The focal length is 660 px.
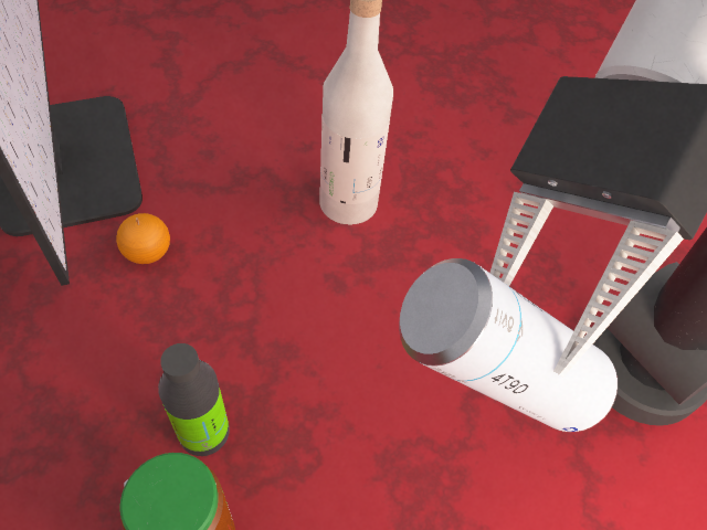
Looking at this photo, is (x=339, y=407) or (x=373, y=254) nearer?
(x=339, y=407)

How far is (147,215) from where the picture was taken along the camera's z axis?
761 millimetres

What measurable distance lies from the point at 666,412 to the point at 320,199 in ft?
1.520

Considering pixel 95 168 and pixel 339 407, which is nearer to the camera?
pixel 339 407

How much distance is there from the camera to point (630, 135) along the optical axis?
320mm

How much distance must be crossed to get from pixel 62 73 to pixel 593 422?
902mm

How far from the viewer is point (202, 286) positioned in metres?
0.771

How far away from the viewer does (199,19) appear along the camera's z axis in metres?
1.059

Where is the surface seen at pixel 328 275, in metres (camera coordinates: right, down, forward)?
(-0.030, 0.013, 0.791)

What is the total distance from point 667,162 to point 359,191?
19.98 inches

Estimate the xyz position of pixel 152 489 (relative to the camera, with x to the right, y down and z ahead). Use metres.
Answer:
(-0.151, 0.169, 0.495)

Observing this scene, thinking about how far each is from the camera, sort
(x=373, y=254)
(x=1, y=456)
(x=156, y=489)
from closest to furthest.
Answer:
(x=156, y=489), (x=1, y=456), (x=373, y=254)

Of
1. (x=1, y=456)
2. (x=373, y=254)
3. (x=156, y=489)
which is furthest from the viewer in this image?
(x=373, y=254)

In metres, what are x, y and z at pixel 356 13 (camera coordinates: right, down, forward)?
(0.003, -0.236, 0.618)

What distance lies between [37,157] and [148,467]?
1.109 ft

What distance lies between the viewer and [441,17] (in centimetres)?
110.3

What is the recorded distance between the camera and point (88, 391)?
2.259 feet

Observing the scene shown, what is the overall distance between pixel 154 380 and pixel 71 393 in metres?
0.084

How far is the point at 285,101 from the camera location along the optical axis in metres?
0.962

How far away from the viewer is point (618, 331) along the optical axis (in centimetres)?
67.4

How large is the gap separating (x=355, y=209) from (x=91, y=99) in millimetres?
420

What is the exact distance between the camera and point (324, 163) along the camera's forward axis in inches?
30.56
